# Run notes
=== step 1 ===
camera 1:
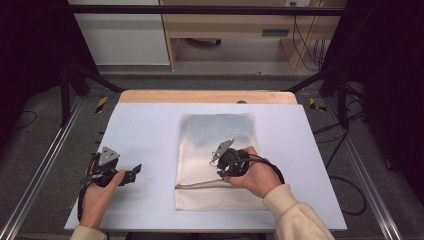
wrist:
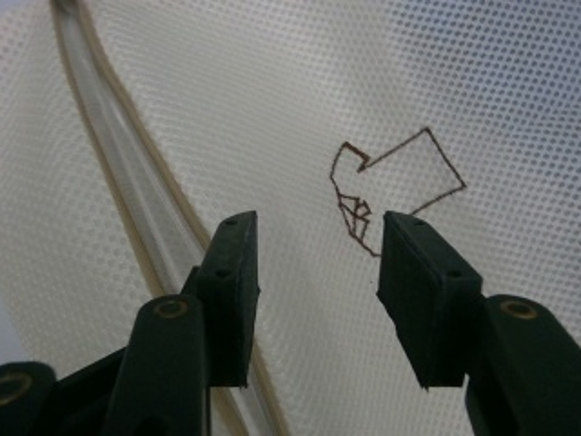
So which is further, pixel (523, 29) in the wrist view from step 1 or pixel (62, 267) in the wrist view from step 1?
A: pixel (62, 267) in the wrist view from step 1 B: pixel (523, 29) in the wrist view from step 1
B
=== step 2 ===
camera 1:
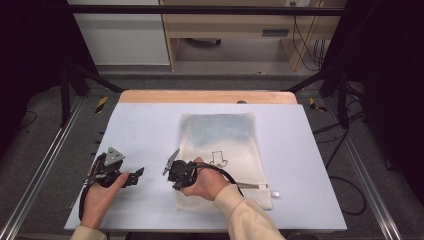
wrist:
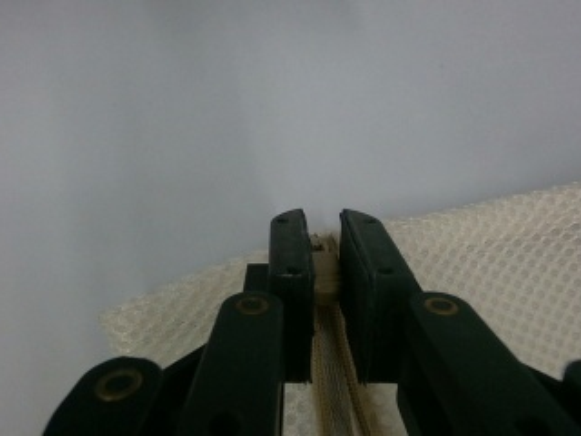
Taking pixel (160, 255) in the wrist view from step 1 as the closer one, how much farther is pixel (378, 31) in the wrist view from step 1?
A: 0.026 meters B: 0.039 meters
A
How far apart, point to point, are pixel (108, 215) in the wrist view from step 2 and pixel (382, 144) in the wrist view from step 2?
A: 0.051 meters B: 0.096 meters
B
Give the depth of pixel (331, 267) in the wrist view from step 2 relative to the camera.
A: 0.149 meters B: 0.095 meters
B
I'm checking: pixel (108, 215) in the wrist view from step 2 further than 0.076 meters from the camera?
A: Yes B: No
A
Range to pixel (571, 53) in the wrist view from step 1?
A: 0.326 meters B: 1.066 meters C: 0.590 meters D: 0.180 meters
D
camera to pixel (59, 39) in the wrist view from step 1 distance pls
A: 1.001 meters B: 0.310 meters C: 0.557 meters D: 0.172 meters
D
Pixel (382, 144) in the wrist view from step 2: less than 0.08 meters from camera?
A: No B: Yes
A
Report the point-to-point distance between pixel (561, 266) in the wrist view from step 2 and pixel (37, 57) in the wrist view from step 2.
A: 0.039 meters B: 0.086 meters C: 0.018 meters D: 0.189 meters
D
